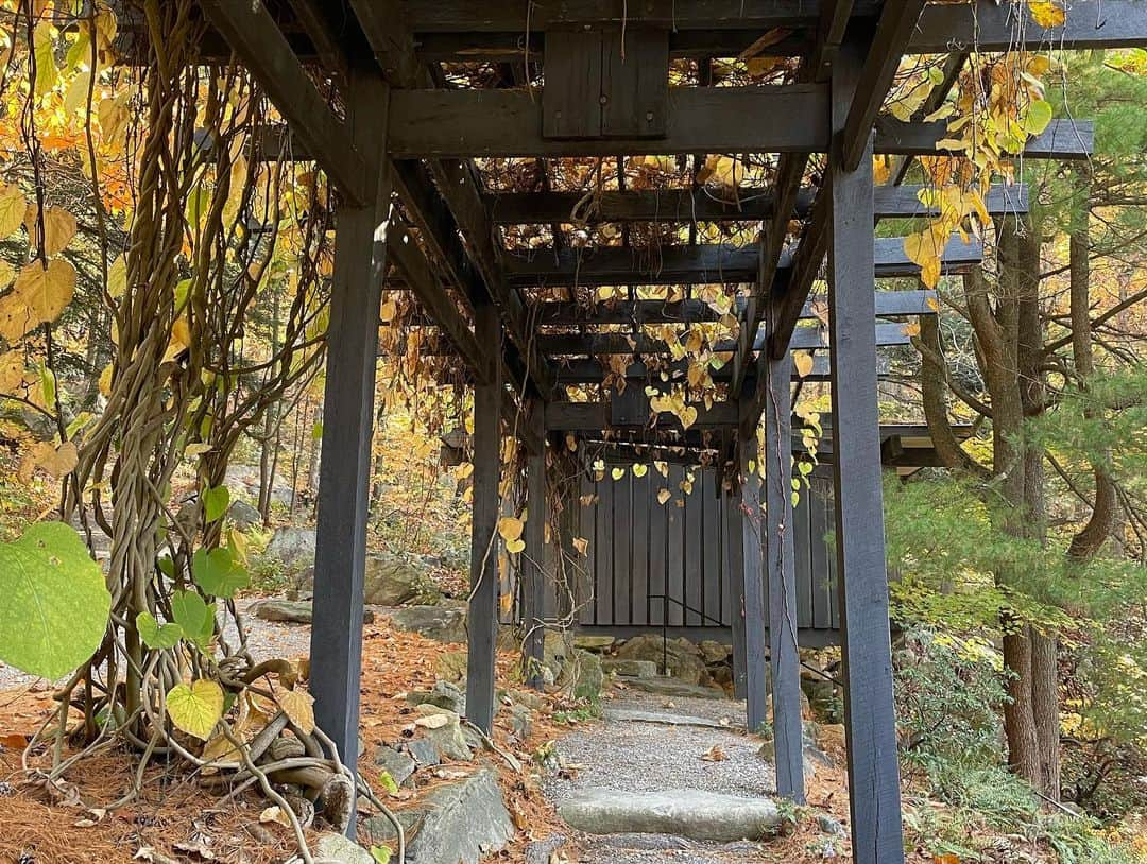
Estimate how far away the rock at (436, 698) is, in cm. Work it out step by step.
Edges: (407, 696), (465, 708)
Actual span ~ 26.7 cm
Apparent span = sqrt((465 - 407)**2 + (708 - 696)**2) = 59 px
Focal length ~ 850 px
Depth = focal length * actual span / apparent span = 850 * 26.7 / 59 = 384.7 cm
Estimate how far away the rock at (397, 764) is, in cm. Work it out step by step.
Edges: (377, 747), (411, 776)
Actual span ~ 14.3 cm
Apparent span = sqrt((411 - 377)**2 + (776 - 747)**2) = 45 px
Depth = focal length * actual span / apparent span = 850 * 14.3 / 45 = 270.1 cm
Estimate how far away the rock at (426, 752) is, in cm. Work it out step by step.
Edges: (408, 751), (440, 751)
Actual span ~ 11.0 cm
Apparent span = 440 - 408 = 32 px
Depth = focal length * actual span / apparent span = 850 * 11.0 / 32 = 292.2 cm
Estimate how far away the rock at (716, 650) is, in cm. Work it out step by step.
Edges: (698, 648), (731, 648)
Actual span ~ 36.2 cm
Apparent span = 731 - 698 = 33 px
Depth = focal length * actual span / apparent span = 850 * 36.2 / 33 = 932.4 cm
